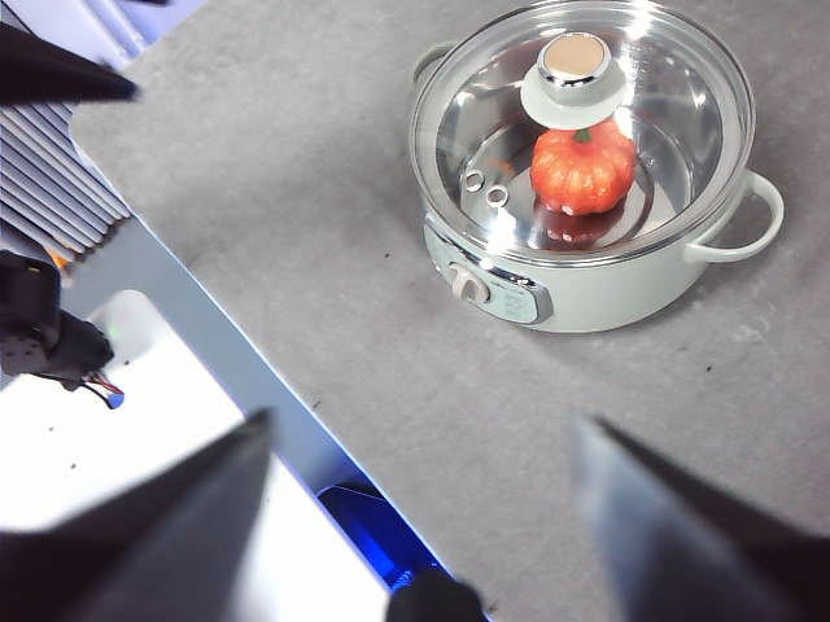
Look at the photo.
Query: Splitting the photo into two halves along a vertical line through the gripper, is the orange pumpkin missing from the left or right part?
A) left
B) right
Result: A
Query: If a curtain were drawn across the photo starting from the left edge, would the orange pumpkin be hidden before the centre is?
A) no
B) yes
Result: A
